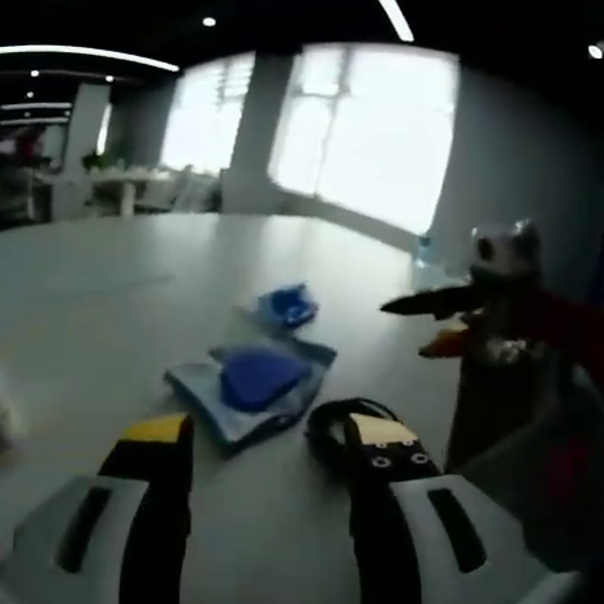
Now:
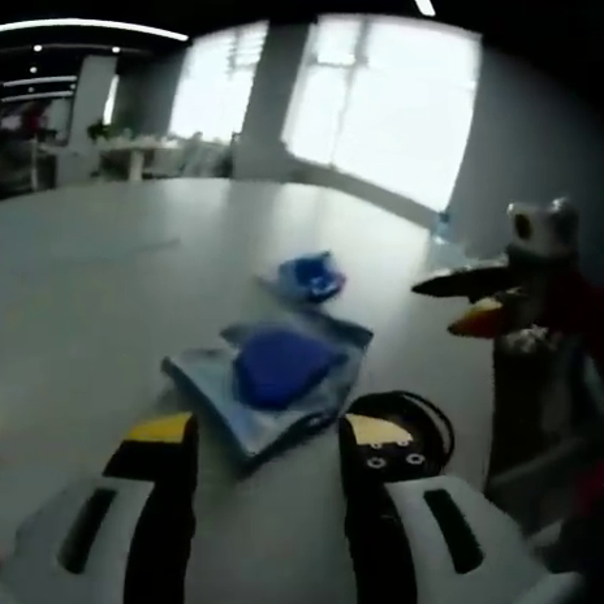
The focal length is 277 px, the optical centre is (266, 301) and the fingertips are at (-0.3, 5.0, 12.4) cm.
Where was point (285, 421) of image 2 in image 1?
[259, 419]
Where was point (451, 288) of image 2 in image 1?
[417, 307]
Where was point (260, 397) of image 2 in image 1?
[241, 401]
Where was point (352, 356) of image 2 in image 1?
[316, 371]
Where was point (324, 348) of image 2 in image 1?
[294, 365]
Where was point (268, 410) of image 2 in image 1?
[247, 411]
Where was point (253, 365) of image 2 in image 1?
[235, 377]
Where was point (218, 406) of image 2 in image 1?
[208, 406]
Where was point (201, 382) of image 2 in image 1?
[195, 389]
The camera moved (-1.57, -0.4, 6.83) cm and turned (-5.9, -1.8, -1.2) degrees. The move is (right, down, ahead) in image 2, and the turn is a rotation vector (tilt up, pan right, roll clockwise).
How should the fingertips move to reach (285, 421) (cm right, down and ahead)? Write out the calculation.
Same point in image 1: (259, 419)
Lens distortion: small
Corrected for the turn = (259, 419) rotated by (5.9, 1.8, 1.2) degrees = (266, 386)
Disparity in y = 386 - 421 = -35 px
Pixels from centre = 386 - 301 = 85 px
Depth = (focal length * move down - pixels from centre * move ahead) / disparity = (277 * (-0.4) - 85 * 6.83) / (-35) = (-110.8 - 580.55) / (-35) = -691.35 / (-35) = 19.8 cm
Right of the camera ~ 1.5 cm
Down from the camera ~ 9.2 cm
Offset = (right, down, depth) - fingertips = (1.5, 9.2, 19.8) - (-0.3, 5.0, 12.4) = (1.8, 4.2, 7.4) cm
Between the fingers? no
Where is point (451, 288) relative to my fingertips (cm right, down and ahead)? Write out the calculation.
Same point in image 1: (417, 307)
Lens distortion: too large to triangulate
Depth by eye ~ 25.7 cm
Right of the camera ~ 20.4 cm
Down from the camera ~ -1.4 cm
Offset = (right, down, depth) - fingertips = (20.4, -1.4, 25.7) - (-0.3, 5.0, 12.4) = (20.7, -6.4, 13.3) cm
Between the fingers? no
